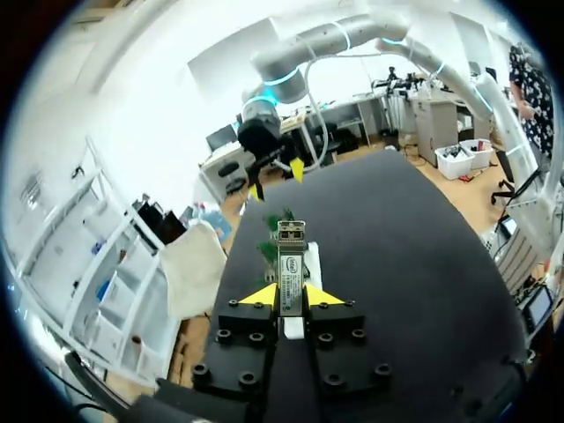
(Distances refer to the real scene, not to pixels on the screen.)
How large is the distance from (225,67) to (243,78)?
1.368 ft

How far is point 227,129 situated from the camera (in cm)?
286.4

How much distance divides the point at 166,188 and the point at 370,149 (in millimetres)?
2853

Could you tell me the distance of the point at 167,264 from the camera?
1.106 metres

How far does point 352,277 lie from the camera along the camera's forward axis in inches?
14.06

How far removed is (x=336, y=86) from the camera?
2300 mm

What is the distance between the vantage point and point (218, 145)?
3.059m

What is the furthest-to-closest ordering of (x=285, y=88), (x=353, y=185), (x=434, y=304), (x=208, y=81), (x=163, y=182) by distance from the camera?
(x=208, y=81) > (x=163, y=182) > (x=353, y=185) > (x=285, y=88) > (x=434, y=304)

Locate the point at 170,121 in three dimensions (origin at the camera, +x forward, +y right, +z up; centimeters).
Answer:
(218.0, -187.9, 147.9)

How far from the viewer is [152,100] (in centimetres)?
178.6

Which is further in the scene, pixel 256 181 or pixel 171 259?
pixel 171 259

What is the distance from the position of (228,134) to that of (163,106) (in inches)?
51.63

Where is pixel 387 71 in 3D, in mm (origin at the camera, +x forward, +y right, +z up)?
(1979, 1543, 2292)

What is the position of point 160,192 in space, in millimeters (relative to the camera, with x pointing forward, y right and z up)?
(1927, -1646, 292)

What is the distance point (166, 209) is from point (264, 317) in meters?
2.459

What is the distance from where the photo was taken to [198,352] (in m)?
1.013

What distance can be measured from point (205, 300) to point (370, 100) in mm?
3122

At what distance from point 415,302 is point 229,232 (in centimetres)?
214.0

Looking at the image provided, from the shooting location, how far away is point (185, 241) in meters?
1.143

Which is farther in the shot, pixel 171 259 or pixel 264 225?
pixel 171 259

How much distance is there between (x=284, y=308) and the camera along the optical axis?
10.2 centimetres

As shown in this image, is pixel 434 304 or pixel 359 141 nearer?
pixel 434 304

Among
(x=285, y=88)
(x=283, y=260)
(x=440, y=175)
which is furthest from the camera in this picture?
(x=440, y=175)
